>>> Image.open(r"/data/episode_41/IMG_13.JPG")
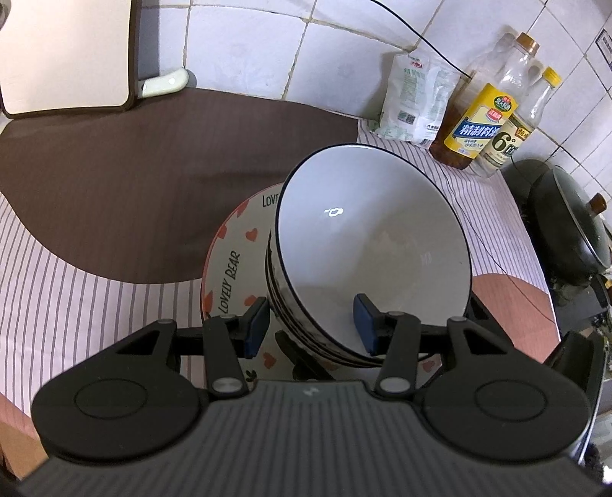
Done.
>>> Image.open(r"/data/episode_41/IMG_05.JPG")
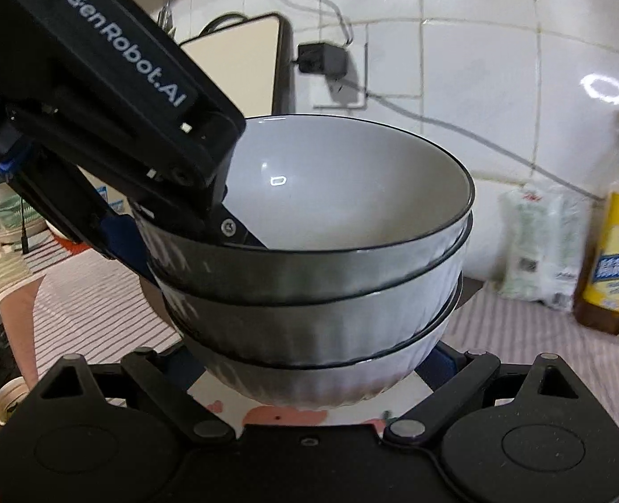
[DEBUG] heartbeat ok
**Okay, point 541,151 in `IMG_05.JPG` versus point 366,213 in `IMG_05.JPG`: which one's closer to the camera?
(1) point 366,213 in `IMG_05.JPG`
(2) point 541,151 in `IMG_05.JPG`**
(1) point 366,213 in `IMG_05.JPG`

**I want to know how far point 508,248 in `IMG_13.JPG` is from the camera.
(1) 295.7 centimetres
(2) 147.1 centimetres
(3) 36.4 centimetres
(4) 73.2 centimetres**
(3) 36.4 centimetres

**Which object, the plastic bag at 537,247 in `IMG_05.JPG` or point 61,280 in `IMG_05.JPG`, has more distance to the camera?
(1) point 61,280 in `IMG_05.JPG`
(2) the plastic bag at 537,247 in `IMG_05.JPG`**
(1) point 61,280 in `IMG_05.JPG`

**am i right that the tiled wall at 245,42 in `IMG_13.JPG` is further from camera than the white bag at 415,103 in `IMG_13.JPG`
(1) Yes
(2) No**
(2) No

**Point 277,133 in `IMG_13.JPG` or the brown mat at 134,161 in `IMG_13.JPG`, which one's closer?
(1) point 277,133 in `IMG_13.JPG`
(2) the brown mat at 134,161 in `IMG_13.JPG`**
(2) the brown mat at 134,161 in `IMG_13.JPG`

